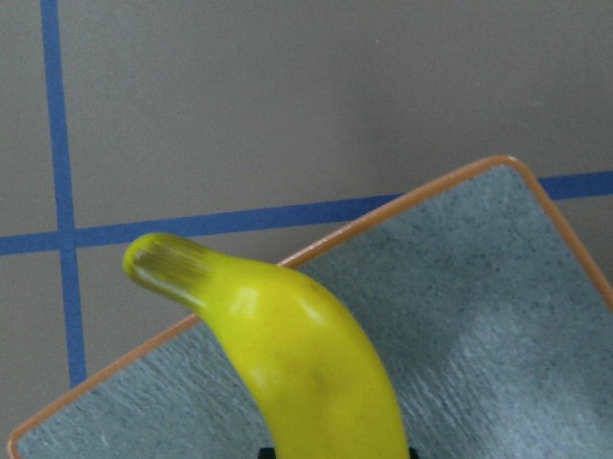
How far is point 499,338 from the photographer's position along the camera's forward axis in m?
0.15

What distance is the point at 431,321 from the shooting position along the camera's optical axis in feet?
0.50

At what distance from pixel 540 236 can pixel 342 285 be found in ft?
0.21

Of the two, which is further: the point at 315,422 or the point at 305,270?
the point at 305,270

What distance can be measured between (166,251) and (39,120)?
0.14 m

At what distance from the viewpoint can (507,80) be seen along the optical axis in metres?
0.19

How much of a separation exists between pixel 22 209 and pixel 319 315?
0.19 m

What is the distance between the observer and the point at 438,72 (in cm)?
19.8

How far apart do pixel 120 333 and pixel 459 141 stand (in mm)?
191

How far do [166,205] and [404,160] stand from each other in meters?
0.12

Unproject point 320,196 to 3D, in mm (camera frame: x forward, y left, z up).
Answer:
(209, -7, 16)

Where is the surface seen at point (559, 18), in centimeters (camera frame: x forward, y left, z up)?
(18.8, -10.8, 9.1)

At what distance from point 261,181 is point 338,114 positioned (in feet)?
0.16

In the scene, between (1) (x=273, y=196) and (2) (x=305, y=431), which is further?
(1) (x=273, y=196)

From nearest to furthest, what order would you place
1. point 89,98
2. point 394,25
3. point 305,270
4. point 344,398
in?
point 344,398, point 305,270, point 394,25, point 89,98

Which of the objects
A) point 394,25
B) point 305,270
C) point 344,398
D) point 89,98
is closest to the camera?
point 344,398

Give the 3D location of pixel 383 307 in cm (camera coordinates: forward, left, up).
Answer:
(15.4, -2.7, -2.6)

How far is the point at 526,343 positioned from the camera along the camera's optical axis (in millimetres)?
143

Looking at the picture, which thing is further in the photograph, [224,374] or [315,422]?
[224,374]

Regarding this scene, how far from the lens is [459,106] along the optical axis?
0.20m

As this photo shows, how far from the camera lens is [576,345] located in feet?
0.45

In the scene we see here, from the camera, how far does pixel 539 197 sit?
0.13 meters

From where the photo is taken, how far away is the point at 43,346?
0.782 feet
